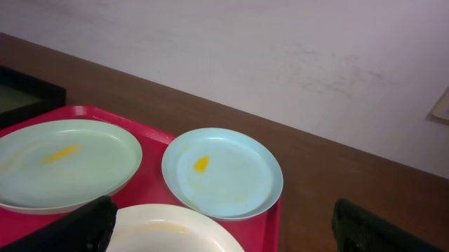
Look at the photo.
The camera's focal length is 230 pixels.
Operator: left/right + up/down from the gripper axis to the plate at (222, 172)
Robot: Left 0.2 cm and down 15.2 cm
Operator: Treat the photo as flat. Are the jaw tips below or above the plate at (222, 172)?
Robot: Below
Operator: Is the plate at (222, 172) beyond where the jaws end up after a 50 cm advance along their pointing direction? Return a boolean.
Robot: False
